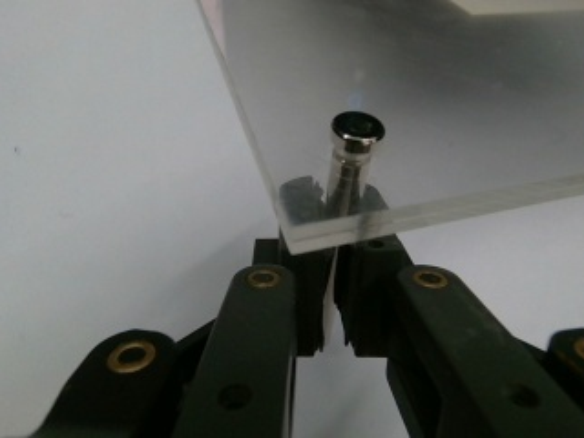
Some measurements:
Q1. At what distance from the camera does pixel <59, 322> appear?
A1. 0.108 m

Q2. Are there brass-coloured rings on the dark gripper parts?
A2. Yes, there are.

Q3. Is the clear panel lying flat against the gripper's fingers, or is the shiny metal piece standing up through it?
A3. The shiny metal piece is standing up through the clear panel.

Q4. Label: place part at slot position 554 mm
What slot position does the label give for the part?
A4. The label gives a slot position of 554 mm.

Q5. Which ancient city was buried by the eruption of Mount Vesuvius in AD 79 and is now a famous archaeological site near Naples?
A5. Pompeii

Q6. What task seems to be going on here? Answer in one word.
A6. Assembly

